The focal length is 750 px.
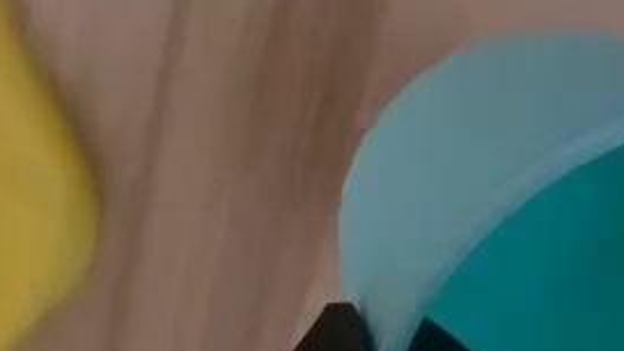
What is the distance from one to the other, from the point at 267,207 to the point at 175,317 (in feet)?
0.133

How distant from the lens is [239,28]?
0.601 ft

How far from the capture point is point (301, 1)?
0.598 feet

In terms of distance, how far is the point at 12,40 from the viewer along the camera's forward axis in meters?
0.171

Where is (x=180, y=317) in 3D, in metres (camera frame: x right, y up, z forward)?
(-0.037, -0.039, 0.204)

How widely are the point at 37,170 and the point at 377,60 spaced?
87 mm

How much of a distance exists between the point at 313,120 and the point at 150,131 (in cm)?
4.2

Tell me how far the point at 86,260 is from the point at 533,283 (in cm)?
10.9

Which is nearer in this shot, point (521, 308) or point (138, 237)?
point (521, 308)

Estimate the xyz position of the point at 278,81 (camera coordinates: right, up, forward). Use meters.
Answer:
(-0.009, 0.024, 0.191)

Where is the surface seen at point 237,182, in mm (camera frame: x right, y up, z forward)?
(-20, -2, 196)

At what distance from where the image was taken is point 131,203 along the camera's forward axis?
19.6 centimetres

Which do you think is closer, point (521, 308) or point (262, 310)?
point (521, 308)

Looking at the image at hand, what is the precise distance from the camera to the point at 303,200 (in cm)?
19.9

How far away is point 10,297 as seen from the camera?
17.3 centimetres

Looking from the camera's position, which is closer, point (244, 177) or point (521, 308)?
point (521, 308)

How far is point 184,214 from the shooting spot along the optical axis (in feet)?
0.647

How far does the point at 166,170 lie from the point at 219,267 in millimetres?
30

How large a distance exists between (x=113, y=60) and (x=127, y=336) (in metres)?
0.076

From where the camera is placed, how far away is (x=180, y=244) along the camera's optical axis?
199mm

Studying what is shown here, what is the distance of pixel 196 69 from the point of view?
0.186m
